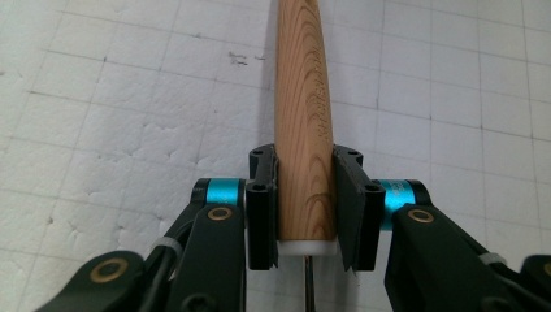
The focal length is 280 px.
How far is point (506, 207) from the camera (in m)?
0.12
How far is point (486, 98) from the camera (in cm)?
12.9
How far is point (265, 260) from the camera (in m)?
0.07
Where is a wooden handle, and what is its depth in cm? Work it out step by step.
Position in the image: (303, 122)
Endpoints: (275, 121), (331, 119)
Span in the image = √((331 − 275)² + (121 − 119)²) = 56 px
Real span ≈ 1.7 cm
Depth = focal length × real span ÷ span in the image = 280 × 1.7 ÷ 56 = 8.5 cm
